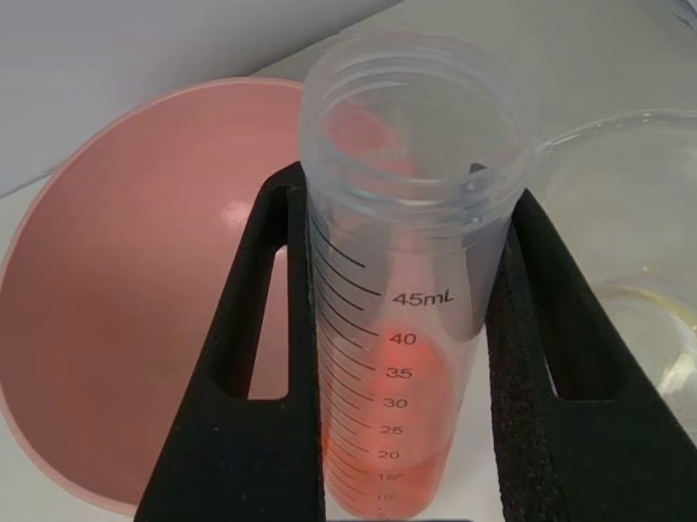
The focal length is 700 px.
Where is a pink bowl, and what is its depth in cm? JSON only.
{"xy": [127, 238], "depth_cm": 28.1}
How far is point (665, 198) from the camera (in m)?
0.194
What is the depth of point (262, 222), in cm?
11.4
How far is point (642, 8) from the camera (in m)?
0.319
